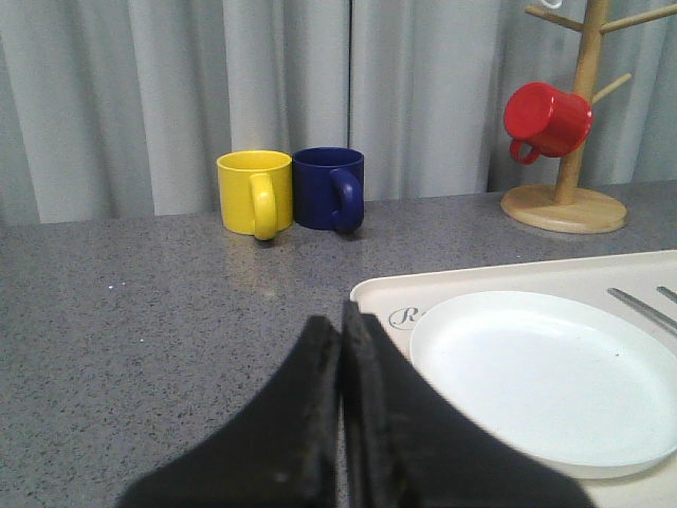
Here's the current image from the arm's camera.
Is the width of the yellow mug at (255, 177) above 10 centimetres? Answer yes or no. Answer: No.
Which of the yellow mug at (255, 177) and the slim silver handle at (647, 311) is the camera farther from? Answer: It's the yellow mug.
